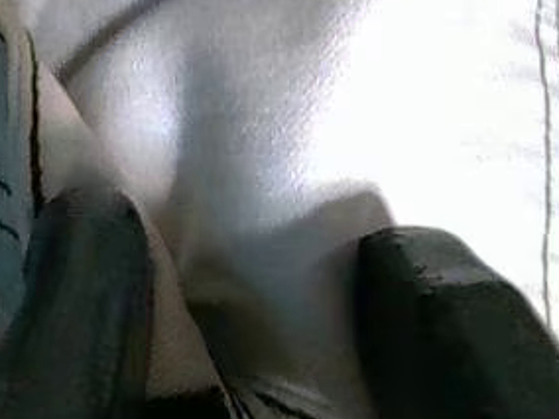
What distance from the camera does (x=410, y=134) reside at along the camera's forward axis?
0.345 ft

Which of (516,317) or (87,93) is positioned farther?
(87,93)

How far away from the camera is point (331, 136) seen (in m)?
0.10

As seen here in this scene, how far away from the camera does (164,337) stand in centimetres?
9.0

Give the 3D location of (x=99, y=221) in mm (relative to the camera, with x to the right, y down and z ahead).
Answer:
(-20, 1, 86)

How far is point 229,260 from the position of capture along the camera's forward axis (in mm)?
101

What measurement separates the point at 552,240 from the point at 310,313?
0.118 feet

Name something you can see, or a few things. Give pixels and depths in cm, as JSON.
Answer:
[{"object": "pale jeans", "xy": [390, 91], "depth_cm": 10.4}]

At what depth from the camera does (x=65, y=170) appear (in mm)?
99

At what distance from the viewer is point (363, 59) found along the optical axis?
0.337ft

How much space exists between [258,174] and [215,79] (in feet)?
0.05

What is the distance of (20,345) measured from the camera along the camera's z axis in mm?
66

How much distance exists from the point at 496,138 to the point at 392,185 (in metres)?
0.02

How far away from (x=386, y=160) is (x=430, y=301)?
0.090 feet

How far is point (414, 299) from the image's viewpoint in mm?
84

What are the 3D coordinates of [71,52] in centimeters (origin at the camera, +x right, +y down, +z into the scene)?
(-2.9, -2.2, 10.9)
